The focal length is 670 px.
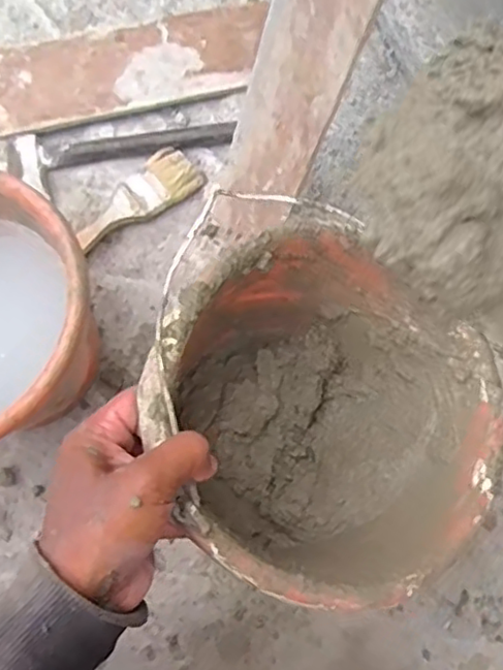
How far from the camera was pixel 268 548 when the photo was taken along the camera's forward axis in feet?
1.586

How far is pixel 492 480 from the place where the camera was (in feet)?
1.408

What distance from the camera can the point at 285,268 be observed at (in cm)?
45.5

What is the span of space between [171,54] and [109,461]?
23.70 inches

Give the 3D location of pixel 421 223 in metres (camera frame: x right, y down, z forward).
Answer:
(0.036, -0.023, 0.139)

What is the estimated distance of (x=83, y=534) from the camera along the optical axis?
302 mm

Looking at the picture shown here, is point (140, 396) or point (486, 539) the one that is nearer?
point (140, 396)

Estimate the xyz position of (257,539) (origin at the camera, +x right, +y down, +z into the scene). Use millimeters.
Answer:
(5, 153, 484)

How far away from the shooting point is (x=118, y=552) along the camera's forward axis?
0.986 ft

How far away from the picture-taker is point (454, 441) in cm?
46.5

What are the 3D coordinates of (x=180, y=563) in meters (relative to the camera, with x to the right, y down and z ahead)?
(-0.069, 0.223, 0.635)

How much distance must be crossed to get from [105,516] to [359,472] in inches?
9.70

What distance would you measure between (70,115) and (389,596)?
63.7 centimetres

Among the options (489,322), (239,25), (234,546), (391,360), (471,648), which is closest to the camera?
(489,322)

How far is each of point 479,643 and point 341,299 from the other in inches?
14.09

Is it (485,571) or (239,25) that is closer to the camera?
(485,571)

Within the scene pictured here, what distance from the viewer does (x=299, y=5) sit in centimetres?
55.2

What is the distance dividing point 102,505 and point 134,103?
582 mm

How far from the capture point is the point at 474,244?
0.138 metres

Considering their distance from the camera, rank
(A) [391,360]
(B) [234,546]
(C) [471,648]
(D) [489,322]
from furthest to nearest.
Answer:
(C) [471,648] > (A) [391,360] > (B) [234,546] > (D) [489,322]

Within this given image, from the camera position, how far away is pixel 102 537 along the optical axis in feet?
0.984

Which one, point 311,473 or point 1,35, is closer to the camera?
point 311,473

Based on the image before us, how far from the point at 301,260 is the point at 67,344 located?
210 millimetres
